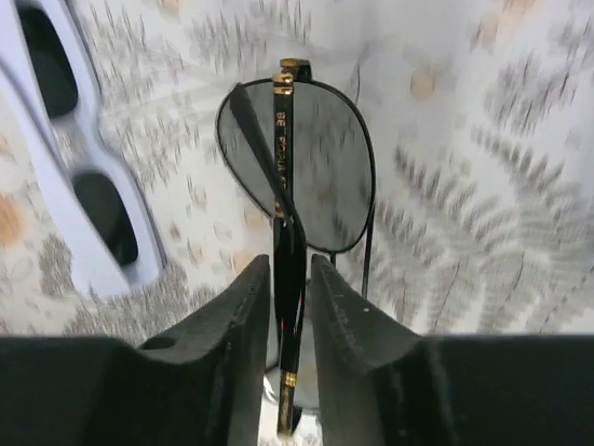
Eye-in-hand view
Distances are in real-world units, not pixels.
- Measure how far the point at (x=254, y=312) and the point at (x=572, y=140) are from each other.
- It's about 13.2 cm.
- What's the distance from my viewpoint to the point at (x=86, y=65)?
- The camera is 18.5 cm from the point at (x=86, y=65).
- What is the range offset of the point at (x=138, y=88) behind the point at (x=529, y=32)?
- Around 3.9 cm deeper.
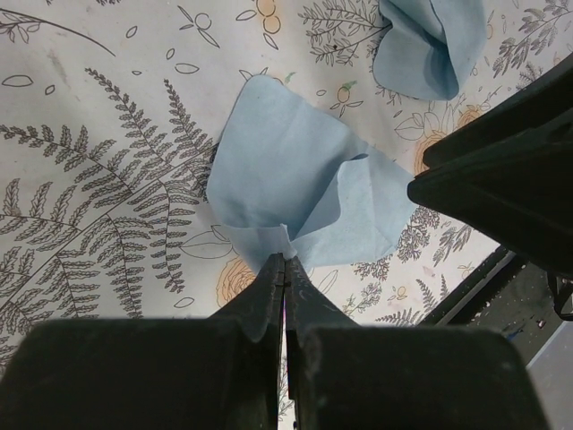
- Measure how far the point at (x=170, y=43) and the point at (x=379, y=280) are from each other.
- It's about 18.1 cm.
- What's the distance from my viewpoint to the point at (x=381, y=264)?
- The camera is 23.0 cm from the point at (x=381, y=264).
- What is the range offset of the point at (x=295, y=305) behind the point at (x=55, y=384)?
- Around 6.0 cm deeper.
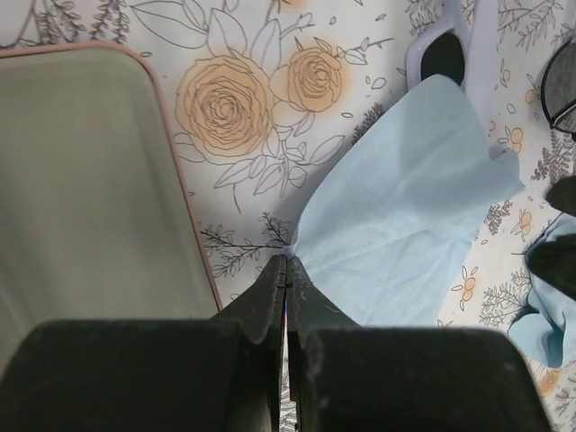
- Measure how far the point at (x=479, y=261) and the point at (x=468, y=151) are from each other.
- It's about 8.1 cm.
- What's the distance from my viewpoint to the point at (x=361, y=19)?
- The camera is 15.2 cm from the point at (x=361, y=19).
